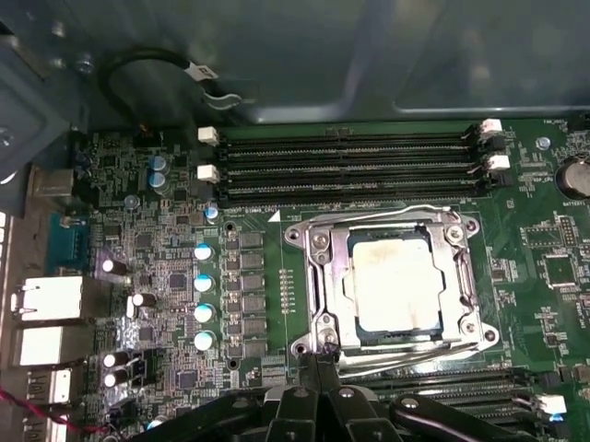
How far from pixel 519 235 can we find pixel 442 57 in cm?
10.4

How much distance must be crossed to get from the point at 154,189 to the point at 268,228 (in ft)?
0.203

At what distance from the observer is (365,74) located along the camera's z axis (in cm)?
17.1

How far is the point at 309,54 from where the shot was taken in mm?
157

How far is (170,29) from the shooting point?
0.139 meters

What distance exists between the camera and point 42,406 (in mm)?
151

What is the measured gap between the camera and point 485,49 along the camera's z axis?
157mm

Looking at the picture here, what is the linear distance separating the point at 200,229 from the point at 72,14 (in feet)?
0.335

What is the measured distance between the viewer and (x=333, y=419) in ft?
0.327

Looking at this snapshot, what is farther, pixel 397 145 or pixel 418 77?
pixel 397 145

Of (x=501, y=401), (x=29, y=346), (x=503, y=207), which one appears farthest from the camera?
(x=503, y=207)

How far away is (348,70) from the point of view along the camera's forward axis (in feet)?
0.551

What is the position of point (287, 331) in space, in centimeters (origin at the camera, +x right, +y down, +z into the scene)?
(-0.3, 5.2, 17.8)

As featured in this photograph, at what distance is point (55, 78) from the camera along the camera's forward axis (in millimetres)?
134

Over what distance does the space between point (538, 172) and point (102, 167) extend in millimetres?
242

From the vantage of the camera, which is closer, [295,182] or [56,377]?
[56,377]

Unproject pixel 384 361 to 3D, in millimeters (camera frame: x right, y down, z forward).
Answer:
(44, 65, 176)

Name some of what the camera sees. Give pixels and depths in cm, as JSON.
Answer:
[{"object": "metal-framed socket", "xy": [392, 286], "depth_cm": 17.8}]
